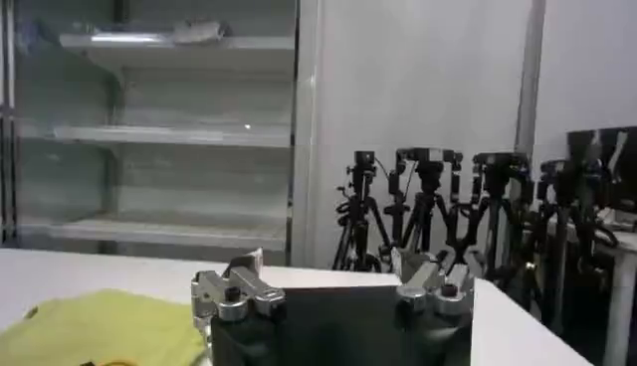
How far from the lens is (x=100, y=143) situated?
1.480m

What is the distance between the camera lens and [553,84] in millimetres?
1639

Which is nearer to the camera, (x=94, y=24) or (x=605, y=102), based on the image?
(x=94, y=24)

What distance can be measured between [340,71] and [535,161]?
1.088 m

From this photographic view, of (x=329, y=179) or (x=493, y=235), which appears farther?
(x=329, y=179)

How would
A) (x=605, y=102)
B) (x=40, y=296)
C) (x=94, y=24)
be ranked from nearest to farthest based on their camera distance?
(x=40, y=296) < (x=94, y=24) < (x=605, y=102)

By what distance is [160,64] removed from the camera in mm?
1423

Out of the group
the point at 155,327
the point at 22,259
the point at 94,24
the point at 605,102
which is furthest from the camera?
the point at 605,102

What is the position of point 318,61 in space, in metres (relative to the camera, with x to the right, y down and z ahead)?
(-0.017, -0.646, 1.660)

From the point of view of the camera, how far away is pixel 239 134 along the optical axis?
3.792 ft

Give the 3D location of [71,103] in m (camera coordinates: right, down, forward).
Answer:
(-1.012, -0.344, 1.313)

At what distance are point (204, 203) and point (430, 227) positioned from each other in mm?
1017

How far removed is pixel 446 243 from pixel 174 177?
1.257 m

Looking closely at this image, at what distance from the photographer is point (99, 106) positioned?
1479 millimetres

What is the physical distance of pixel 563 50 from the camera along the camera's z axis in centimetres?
162.5

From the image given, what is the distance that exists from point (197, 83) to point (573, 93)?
1.854m

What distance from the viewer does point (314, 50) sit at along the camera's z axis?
1.533 metres

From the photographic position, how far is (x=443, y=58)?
1659mm

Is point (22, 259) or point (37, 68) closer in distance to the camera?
point (22, 259)

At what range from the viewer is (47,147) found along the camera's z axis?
1.212m

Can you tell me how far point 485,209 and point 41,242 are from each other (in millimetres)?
1697

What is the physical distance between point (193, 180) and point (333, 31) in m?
1.010

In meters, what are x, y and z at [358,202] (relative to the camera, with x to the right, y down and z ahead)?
(0.137, 0.049, 1.243)
